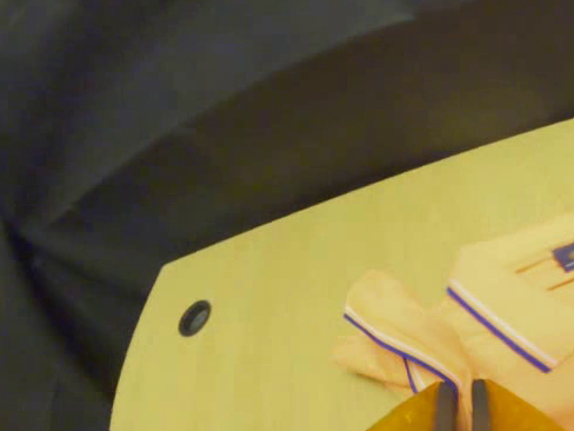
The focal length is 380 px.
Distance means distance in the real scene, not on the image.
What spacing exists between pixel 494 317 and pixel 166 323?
1.238ft

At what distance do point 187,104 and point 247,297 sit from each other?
0.28 meters

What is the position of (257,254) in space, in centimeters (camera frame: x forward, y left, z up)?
(43.2, 3.6, -4.9)

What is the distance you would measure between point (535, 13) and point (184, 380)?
55.7 centimetres

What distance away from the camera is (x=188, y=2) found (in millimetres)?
390

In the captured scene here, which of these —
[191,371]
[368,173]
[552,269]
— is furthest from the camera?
[368,173]

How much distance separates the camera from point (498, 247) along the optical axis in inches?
8.77

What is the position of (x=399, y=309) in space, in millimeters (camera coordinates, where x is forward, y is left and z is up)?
(191, -58, -58)

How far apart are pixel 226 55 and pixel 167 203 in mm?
259

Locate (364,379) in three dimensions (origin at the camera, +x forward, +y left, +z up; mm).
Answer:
(229, -42, -124)

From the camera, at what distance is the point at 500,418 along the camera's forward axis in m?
0.09

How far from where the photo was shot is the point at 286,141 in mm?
464

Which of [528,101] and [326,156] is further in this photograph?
[326,156]

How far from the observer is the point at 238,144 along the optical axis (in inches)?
18.98

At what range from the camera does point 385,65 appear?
1.235ft

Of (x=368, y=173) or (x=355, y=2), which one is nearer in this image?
(x=355, y=2)

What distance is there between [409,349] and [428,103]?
1.080 feet

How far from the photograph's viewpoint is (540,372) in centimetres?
14.6

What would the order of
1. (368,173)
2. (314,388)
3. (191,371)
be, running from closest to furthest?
(314,388) → (191,371) → (368,173)

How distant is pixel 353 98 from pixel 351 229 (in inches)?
6.69

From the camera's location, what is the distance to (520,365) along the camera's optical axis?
0.513 ft

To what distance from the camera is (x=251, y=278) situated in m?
0.40

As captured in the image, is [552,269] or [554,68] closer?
[552,269]
